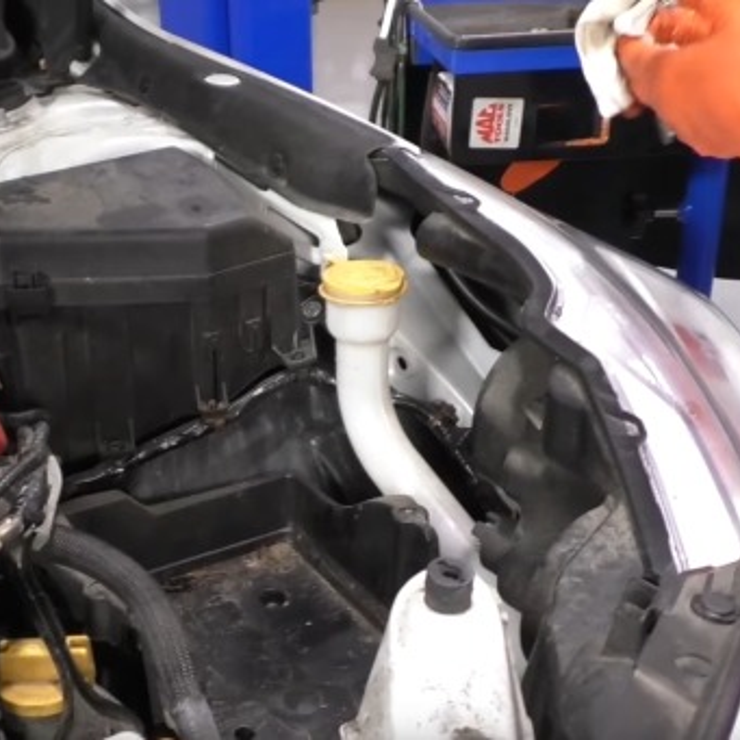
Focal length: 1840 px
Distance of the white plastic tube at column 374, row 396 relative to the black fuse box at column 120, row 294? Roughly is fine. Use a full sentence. The distance of the black fuse box at column 120, row 294 from the white plastic tube at column 374, row 396 is about 0.16 m.
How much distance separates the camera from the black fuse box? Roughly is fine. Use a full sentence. Relative to the camera, the black fuse box sits at a depth of 1.11 m.
